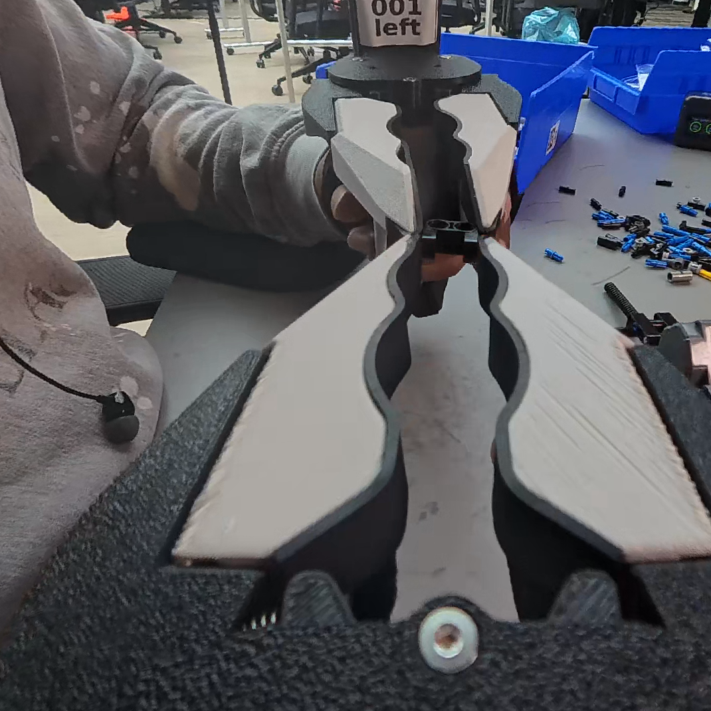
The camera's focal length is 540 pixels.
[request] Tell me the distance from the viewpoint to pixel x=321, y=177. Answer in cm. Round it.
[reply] 30 cm
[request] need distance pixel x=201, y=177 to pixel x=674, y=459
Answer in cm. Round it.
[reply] 36 cm
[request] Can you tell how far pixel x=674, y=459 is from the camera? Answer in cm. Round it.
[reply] 7 cm
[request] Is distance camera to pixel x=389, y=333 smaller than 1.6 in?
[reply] no
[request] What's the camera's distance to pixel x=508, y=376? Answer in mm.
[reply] 102 mm
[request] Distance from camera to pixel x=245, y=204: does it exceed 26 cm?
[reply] yes
